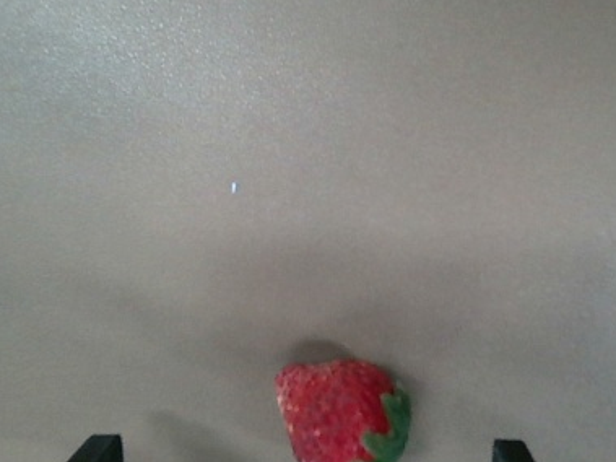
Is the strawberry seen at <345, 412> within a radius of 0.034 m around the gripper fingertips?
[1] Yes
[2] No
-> 1
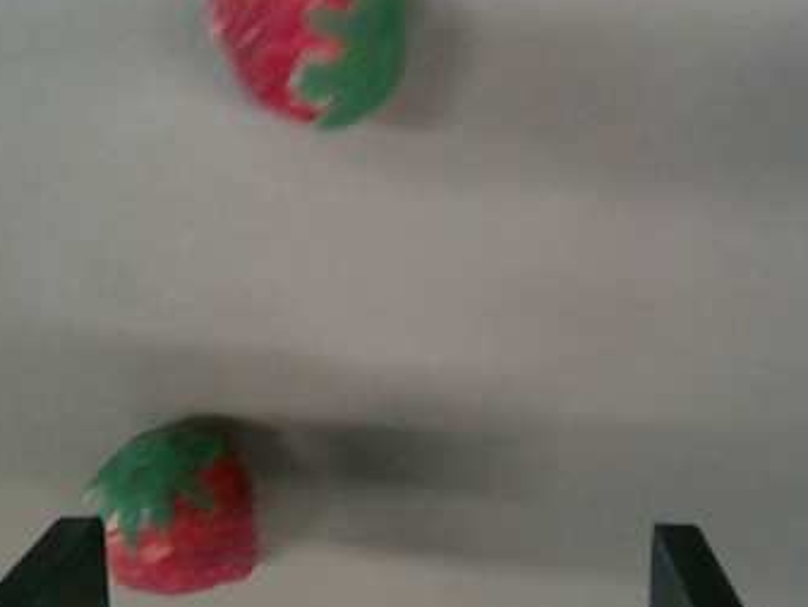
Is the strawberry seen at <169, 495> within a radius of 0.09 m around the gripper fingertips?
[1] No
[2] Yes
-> 2
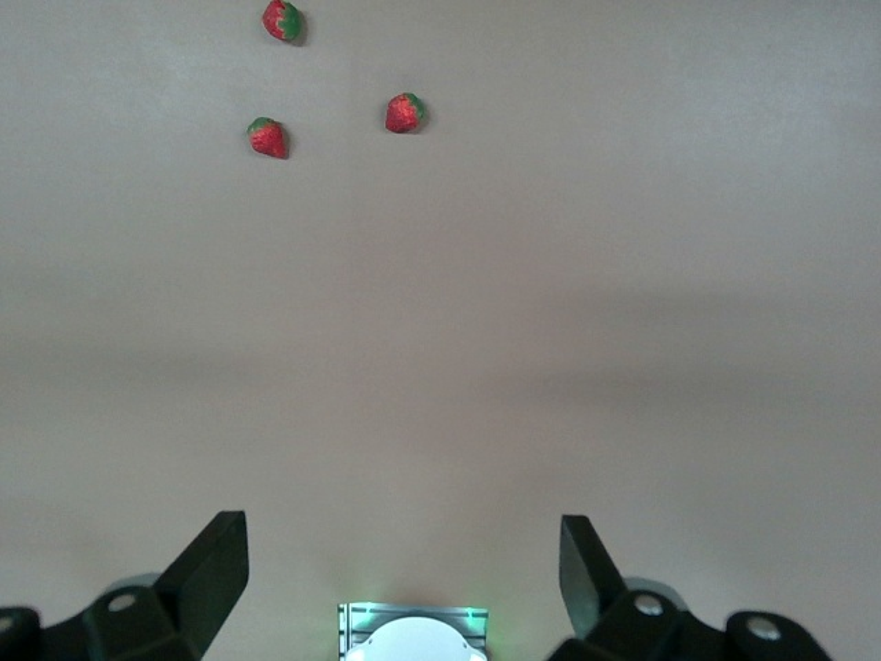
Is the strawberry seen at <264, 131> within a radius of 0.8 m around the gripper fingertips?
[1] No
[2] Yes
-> 2
